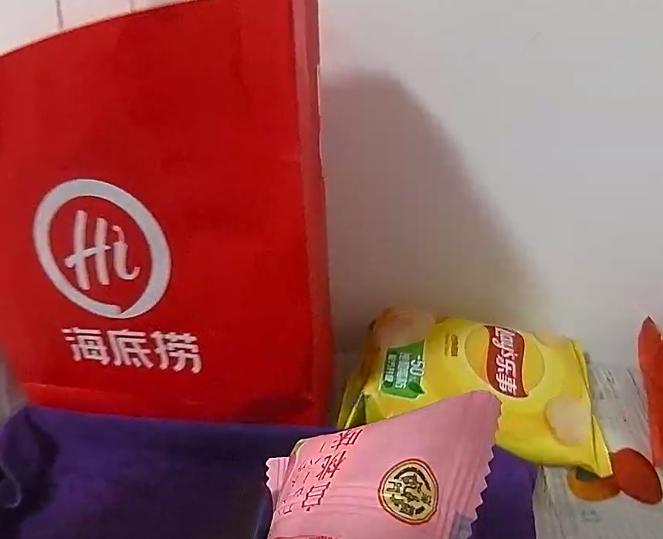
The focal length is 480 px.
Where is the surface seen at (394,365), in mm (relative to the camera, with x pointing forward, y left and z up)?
(300, -41, -61)

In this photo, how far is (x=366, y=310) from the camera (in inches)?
14.69

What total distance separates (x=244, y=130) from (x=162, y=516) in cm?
22.4

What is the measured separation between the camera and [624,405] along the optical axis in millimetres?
332

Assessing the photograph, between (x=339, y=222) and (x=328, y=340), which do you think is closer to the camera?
(x=328, y=340)

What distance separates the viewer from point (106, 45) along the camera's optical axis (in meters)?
0.168

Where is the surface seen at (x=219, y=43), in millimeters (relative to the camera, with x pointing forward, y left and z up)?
(166, 42, 89)

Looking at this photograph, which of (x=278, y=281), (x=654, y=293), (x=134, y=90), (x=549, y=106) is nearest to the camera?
(x=134, y=90)

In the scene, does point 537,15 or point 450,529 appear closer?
point 450,529

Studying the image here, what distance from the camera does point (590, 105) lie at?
0.288 metres

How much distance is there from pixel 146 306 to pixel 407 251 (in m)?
0.192

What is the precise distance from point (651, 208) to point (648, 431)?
0.180 metres

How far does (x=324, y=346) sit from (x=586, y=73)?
263 millimetres

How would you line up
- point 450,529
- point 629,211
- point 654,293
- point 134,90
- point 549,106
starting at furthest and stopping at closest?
point 654,293, point 629,211, point 549,106, point 134,90, point 450,529

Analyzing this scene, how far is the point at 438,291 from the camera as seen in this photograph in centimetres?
36.3

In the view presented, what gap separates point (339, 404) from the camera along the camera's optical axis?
314 millimetres

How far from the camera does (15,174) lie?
0.204m

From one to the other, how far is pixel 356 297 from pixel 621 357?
0.251 meters

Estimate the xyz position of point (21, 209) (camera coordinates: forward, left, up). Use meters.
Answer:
(0.215, 0.163, 0.041)

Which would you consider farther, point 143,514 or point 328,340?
point 328,340

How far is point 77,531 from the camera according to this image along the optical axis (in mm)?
234

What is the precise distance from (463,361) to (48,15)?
391 millimetres

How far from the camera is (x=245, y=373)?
0.840 feet
